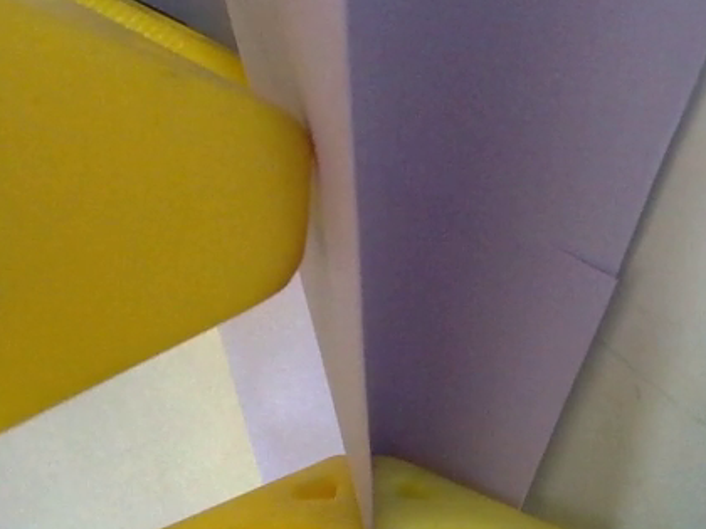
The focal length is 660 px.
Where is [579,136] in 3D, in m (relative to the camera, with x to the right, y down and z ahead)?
(0.023, -0.013, 0.068)

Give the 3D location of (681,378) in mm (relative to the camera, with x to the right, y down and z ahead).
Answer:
(33, 11, 66)

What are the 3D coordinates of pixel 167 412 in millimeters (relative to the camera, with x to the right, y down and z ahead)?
(-38, 30, 135)

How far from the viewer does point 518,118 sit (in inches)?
2.80

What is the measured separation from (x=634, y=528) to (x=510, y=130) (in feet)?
0.15

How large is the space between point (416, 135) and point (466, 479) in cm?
4.5

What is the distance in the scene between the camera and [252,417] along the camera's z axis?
115mm

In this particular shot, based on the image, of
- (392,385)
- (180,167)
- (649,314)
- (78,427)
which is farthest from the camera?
(78,427)

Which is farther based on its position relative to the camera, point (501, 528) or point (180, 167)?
point (501, 528)

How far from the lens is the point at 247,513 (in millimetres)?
74

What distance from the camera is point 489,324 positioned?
7.9 centimetres

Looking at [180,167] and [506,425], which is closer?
[180,167]

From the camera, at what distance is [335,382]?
9.9 centimetres

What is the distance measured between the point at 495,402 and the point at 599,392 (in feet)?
0.04

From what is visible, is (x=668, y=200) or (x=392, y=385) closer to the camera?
(x=668, y=200)

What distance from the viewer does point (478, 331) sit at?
0.08 m

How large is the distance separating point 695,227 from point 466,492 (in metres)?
0.04

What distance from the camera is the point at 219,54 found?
3.46 inches

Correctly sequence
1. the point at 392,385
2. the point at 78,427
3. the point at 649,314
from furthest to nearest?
the point at 78,427, the point at 392,385, the point at 649,314

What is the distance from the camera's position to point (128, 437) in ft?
0.49

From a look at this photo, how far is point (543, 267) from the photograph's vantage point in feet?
0.24

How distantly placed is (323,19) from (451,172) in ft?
0.08

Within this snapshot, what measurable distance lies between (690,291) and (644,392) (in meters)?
0.01
